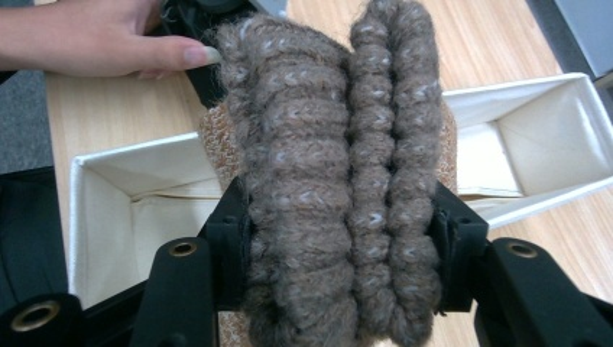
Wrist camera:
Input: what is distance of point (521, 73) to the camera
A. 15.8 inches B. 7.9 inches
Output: A
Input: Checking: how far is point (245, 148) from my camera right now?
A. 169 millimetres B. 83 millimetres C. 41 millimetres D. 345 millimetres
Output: B
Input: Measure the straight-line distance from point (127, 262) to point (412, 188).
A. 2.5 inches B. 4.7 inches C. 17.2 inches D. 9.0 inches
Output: D
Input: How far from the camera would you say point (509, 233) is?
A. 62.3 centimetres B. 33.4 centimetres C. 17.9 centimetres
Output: B
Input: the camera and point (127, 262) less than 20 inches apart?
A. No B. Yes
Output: B
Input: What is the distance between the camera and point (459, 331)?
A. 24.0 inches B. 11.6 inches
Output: B
